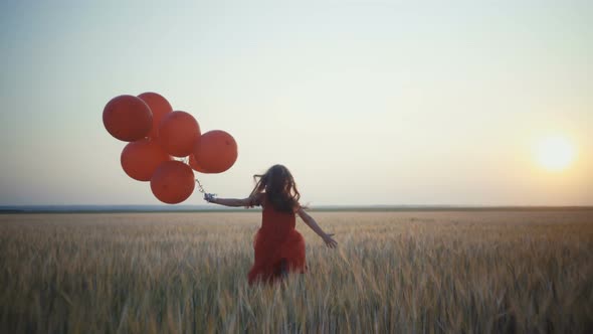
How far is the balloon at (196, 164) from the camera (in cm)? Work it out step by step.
Opposite edges: (190, 154), (207, 173)
True size ~ 28.1 cm
Size in the image = sqrt((207 - 190)**2 + (173 - 154)**2) = 25 px
Focal length ~ 340 px
Depth = focal length * true size / size in the image = 340 * 28.1 / 25 = 382.2 cm
